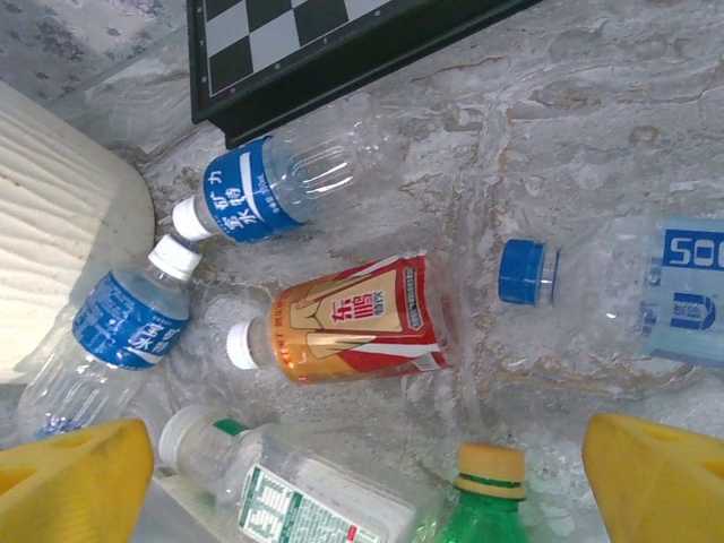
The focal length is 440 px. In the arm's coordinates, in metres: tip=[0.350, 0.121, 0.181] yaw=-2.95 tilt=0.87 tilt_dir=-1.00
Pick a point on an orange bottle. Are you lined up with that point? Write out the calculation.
Orange bottle: pixel (356, 328)
Spot straight below the gripper: (495, 432)
Gap right in the picture ≈ -0.051 m
Gap up in the picture ≈ 0.050 m
Picture right, in the arm's axes = (cos(yaw), sin(yaw)) = (cos(-2.95), sin(-2.95)) = (-0.982, -0.190)
Picture up, in the arm's axes = (-sin(yaw), cos(yaw)) = (0.190, -0.982)
Move = gap right × picture right + gap up × picture up = -0.051 × (-0.982, -0.190) + 0.050 × (0.190, -0.982) = (0.060, -0.039) m
Target = tip + move = (0.350, 0.121) + (0.060, -0.039) = (0.410, 0.082) m
Length of the move = √(0.060² + (-0.039)²) = 0.072 m
Lined up (within 0.02 m)? 0.072 ≥ 0.02, so no
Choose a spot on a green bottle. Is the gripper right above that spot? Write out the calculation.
Green bottle: pixel (487, 498)
Spot straight below the gripper: (495, 432)
Gap right in the picture ≈ -0.001 m
Gap up in the picture ≈ -0.027 m
Picture right, in the arm's axes = (cos(yaw), sin(yaw)) = (cos(-2.95), sin(-2.95)) = (-0.982, -0.190)
Picture up, in the arm's axes = (-sin(yaw), cos(yaw)) = (0.190, -0.982)
Move = gap right × picture right + gap up × picture up = -0.001 × (-0.982, -0.190) + (-0.027) × (0.190, -0.982) = (-0.004, 0.027) m
Target = tip + move = (0.350, 0.121) + (-0.004, 0.027) = (0.346, 0.148) m
Length of the move = √((-0.004)² + 0.027²) = 0.027 m
Lined up (within 0.02 m)? 0.027 ≥ 0.02, so no
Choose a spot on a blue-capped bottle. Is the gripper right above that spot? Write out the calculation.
Blue-capped bottle: pixel (668, 289)
Spot straight below the gripper: (495, 432)
Gap right in the picture ≈ 0.081 m
Gap up in the picture ≈ 0.050 m
Picture right, in the arm's axes = (cos(yaw), sin(yaw)) = (cos(-2.95), sin(-2.95)) = (-0.982, -0.190)
Picture up, in the arm's axes = (-sin(yaw), cos(yaw)) = (0.190, -0.982)
Move = gap right × picture right + gap up × picture up = 0.081 × (-0.982, -0.190) + 0.050 × (0.190, -0.982) = (-0.070, -0.064) m
Target = tip + move = (0.350, 0.121) + (-0.070, -0.064) = (0.280, 0.057) m
Length of the move = √((-0.070)² + (-0.064)²) = 0.095 m
Lined up (within 0.02 m)? 0.095 ≥ 0.02, so no
